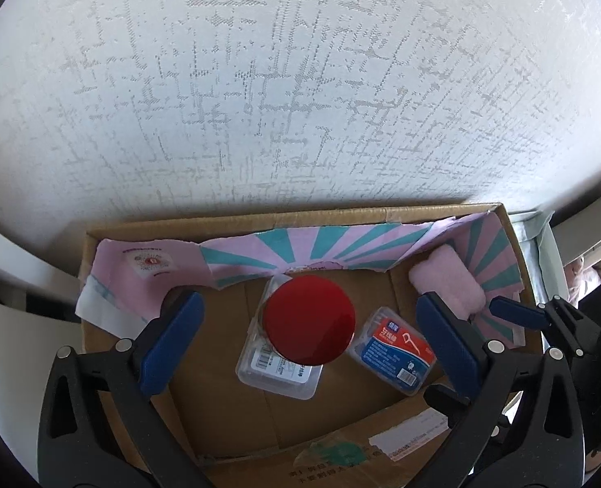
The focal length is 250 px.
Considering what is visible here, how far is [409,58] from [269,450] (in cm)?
28.2

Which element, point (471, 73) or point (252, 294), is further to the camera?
point (252, 294)

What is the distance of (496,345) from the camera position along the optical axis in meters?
0.06

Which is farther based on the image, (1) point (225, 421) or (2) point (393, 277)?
(2) point (393, 277)

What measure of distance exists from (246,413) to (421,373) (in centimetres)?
16.1

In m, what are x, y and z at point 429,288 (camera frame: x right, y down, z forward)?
(0.127, 0.045, 0.224)

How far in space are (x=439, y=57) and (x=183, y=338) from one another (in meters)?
0.15

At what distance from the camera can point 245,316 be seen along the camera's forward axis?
206 millimetres

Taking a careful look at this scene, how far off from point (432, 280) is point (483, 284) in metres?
0.07

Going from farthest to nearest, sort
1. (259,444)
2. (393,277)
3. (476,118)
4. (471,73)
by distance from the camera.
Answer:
(393,277)
(259,444)
(476,118)
(471,73)

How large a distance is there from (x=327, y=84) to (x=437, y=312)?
0.10 m

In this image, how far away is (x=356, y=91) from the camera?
0.09m

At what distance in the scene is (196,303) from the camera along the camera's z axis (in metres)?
0.10

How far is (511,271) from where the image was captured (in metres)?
0.18

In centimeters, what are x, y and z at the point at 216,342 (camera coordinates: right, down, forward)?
(-7.2, 8.4, 19.5)

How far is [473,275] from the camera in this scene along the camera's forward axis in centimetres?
23.1

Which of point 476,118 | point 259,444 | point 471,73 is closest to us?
point 471,73

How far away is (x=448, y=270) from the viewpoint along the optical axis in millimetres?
231

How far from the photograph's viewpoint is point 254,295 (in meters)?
0.22

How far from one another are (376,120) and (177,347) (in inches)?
5.10

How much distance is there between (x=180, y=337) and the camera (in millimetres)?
84

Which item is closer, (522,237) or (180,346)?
(180,346)

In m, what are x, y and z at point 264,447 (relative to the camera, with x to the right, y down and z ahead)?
(-0.034, 0.181, 0.167)
